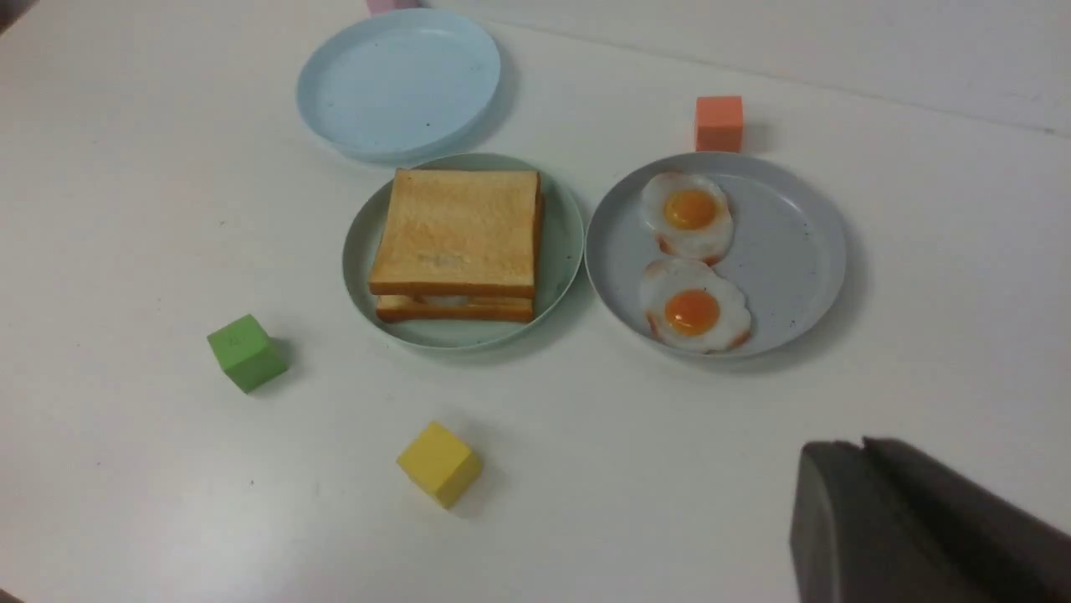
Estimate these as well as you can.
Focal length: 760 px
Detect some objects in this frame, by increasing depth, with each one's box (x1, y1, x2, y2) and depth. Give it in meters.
1. yellow cube: [397, 422, 483, 509], 0.474 m
2. green cube: [208, 315, 288, 393], 0.530 m
3. fried egg: [639, 258, 751, 353], 0.544 m
4. toast sandwich: [368, 170, 543, 322], 0.549 m
5. gray plate: [586, 152, 846, 358], 0.570 m
6. fried egg: [640, 173, 734, 265], 0.585 m
7. light green plate: [343, 154, 584, 351], 0.592 m
8. orange block: [695, 96, 744, 152], 0.604 m
9. light blue plate: [296, 8, 500, 162], 0.704 m

